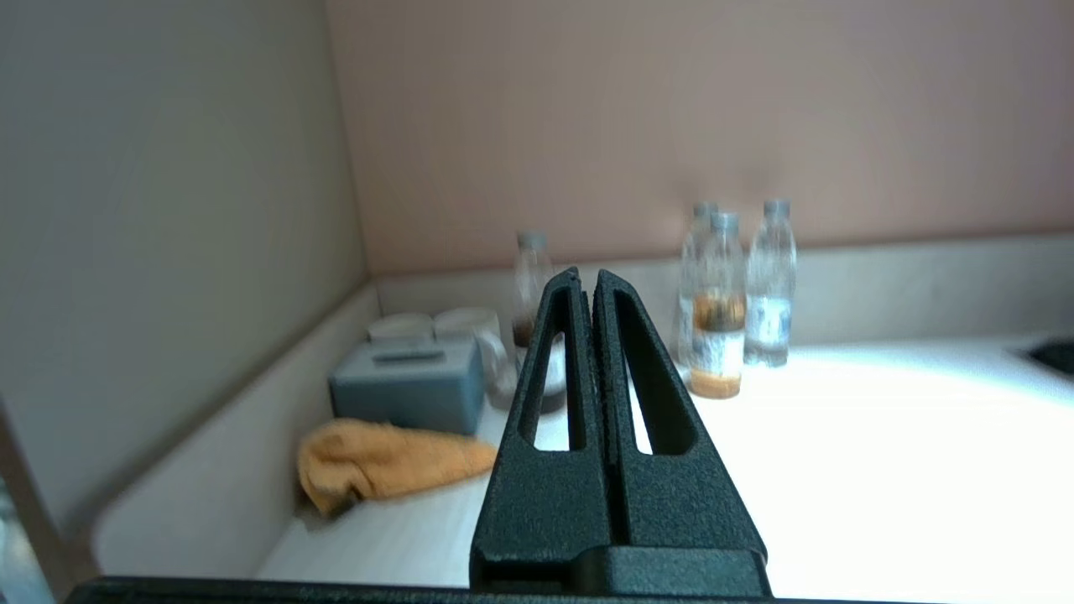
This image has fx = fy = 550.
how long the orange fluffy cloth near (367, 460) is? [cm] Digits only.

16.3

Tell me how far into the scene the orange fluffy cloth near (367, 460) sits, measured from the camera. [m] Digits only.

0.545

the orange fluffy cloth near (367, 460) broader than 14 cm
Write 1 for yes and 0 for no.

0

